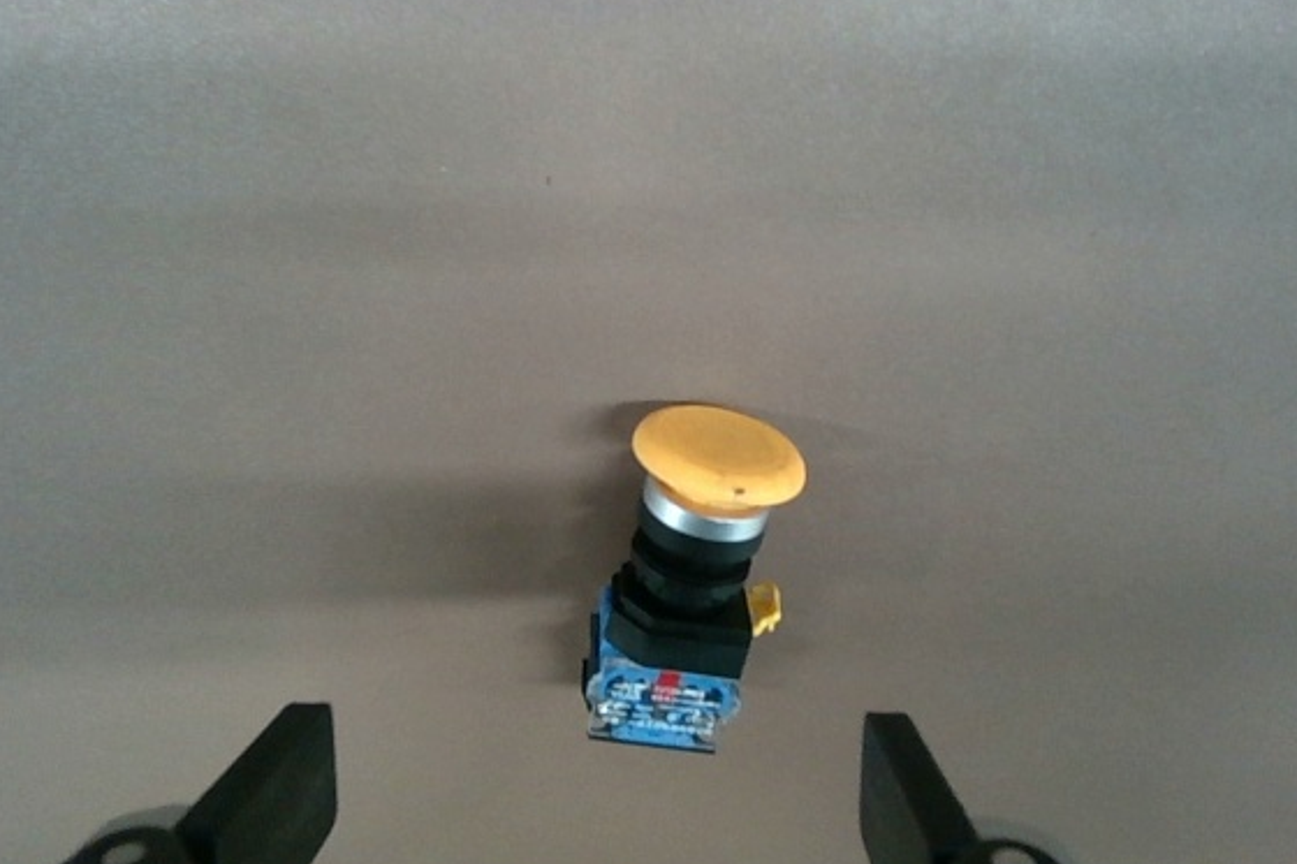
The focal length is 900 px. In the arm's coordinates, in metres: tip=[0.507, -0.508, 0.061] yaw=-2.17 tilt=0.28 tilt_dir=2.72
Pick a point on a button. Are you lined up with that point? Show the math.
Button: at (689, 564)
Going straight down, the gripper lands at: (600, 620)
Error right in the picture ≈ 0.021 m
Error up in the picture ≈ 0.018 m
Picture right, in the arm's axes = (cos(yaw), sin(yaw)) = (cos(-2.17), sin(-2.17)) = (-0.564, -0.826)
Picture up, in the arm's axes = (-sin(yaw), cos(yaw)) = (0.826, -0.564)
Move = error right × picture right + error up × picture up = 0.021 × (-0.564, -0.826) + 0.018 × (0.826, -0.564) = (0.003, -0.027) m
New position = tip + move = (0.507, -0.508) + (0.003, -0.027) = (0.510, -0.535) m
Length of the move = √(0.003² + (-0.027)²) = 0.027 m
Lined up (within 0.02 m)? 0.027 ≥ 0.02, so no
